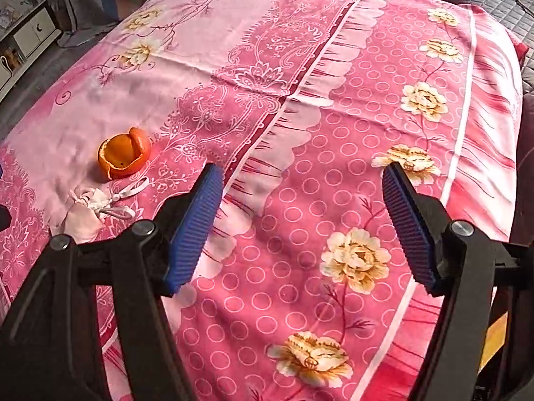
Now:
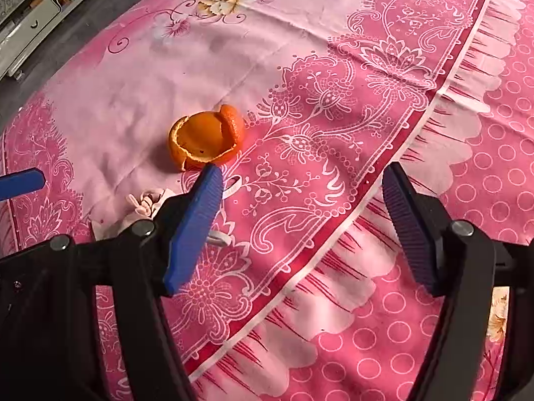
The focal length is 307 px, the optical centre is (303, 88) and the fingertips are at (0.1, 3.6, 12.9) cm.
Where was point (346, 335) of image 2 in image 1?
[217, 279]
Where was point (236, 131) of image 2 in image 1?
[141, 144]
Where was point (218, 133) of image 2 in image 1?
[130, 148]
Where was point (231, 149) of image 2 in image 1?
[139, 158]
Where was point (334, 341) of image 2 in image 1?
[208, 284]
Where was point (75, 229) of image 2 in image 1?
[39, 235]
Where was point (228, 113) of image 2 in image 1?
[135, 132]
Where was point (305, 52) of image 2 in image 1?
[194, 84]
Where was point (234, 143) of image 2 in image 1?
[140, 153]
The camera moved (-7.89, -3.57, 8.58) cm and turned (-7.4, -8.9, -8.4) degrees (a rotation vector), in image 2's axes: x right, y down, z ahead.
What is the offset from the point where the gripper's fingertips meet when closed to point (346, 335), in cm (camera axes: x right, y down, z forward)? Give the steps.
Same point in image 1: (217, 279)
Lens distortion: too large to triangulate
Estimated depth ≈ 13.7 cm
Right of the camera ≈ 2.6 cm
Down from the camera ≈ 14.7 cm
From the fingertips = (right, down, depth) - fingertips = (2.6, 14.7, 13.7) - (0.1, 3.6, 12.9) = (2.5, 11.1, 0.8) cm
Would closing now pinch that exact spot? no
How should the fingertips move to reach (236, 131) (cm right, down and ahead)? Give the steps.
Same point in image 1: (141, 144)
Lens distortion: too large to triangulate
Estimated depth ≈ 23.7 cm
Right of the camera ≈ -5.3 cm
Down from the camera ≈ 3.4 cm
From the fingertips = (right, down, depth) - fingertips = (-5.3, 3.4, 23.7) - (0.1, 3.6, 12.9) = (-5.4, -0.2, 10.8) cm
Would closing now pinch that exact spot? no
